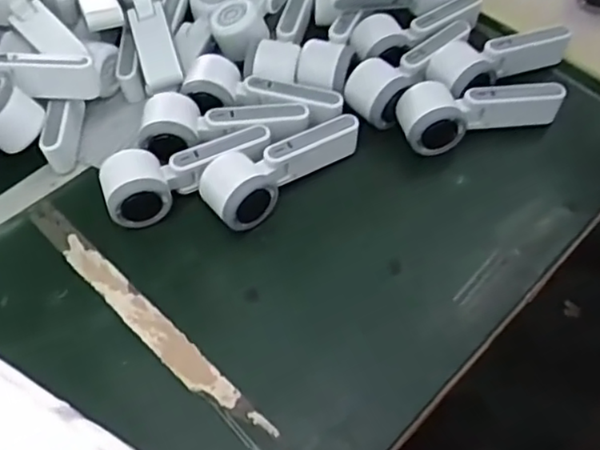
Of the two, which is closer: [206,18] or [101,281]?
[101,281]

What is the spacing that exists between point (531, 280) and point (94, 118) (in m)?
0.48

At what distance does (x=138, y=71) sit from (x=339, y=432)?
0.43 meters

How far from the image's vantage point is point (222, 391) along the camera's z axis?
52.0cm

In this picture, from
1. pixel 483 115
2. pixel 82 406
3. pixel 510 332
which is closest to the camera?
pixel 82 406

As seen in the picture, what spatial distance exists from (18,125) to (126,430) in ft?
1.06

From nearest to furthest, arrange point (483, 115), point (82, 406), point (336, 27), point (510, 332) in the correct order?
point (82, 406) < point (483, 115) < point (336, 27) < point (510, 332)

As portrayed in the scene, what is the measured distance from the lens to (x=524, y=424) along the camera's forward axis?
3.876 feet

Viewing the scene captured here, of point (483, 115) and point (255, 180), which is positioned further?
point (483, 115)

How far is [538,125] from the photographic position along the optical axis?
66.1 centimetres

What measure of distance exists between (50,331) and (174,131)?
0.22 metres

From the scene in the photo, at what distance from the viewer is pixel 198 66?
66.6 centimetres

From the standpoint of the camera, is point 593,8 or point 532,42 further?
point 593,8

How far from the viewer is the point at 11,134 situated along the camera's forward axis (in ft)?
2.06

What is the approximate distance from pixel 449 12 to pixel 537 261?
11.47 inches

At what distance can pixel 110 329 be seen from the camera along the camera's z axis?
0.55m

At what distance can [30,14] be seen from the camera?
678 millimetres

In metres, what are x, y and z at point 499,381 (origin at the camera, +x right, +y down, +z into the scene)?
(0.374, 0.293, 1.195)

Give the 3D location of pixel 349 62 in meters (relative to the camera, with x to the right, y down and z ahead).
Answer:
(0.050, -0.167, 0.654)

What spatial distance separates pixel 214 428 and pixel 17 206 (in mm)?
307

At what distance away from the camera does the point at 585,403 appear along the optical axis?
116.8 centimetres

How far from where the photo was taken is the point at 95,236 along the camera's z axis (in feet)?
2.01

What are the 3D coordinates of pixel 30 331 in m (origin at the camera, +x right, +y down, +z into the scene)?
(-0.231, 0.092, 0.546)
